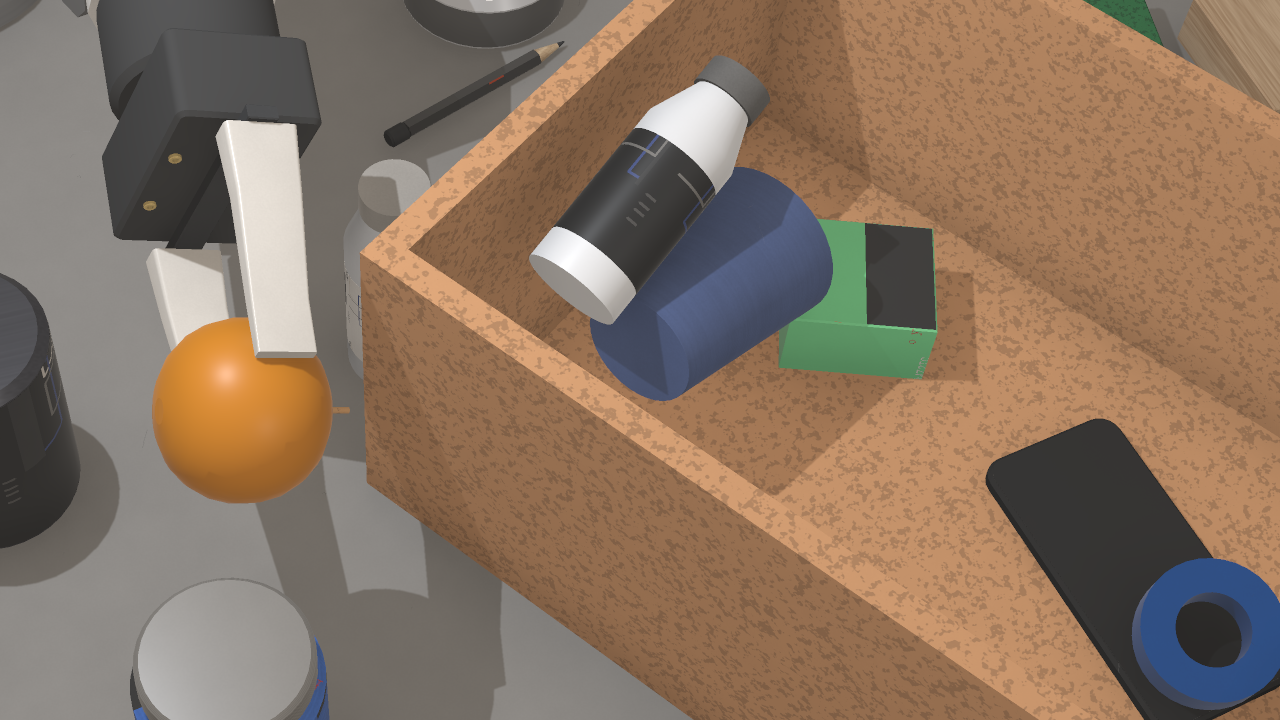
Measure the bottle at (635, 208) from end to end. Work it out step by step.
True span ≈ 12.1 cm
Opposite edges: (563, 298), (748, 70)
Apparent span = √((748 - 563)² + (298 - 70)²) = 294 px
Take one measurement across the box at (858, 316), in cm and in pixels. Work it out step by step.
True span ≈ 7.0 cm
Opposite edges: (854, 373), (867, 223)
Apparent span = √((867 - 854)² + (373 - 223)²) = 151 px
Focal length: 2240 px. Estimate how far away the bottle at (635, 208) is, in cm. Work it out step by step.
Distance = focal length · true span / apparent span = 2240 · 12.1 / 294 = 92.2 cm
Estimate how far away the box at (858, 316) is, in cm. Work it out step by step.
Distance = focal length · true span / apparent span = 2240 · 7.0 / 151 = 103.8 cm
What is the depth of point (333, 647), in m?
0.942
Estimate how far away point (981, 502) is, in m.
1.006
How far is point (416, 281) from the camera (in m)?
0.843
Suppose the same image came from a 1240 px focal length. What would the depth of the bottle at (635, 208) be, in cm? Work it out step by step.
Distance = focal length · true span / apparent span = 1240 · 12.1 / 294 = 51.0 cm
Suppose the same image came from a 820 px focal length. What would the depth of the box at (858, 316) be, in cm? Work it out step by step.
Distance = focal length · true span / apparent span = 820 · 7.0 / 151 = 38.0 cm
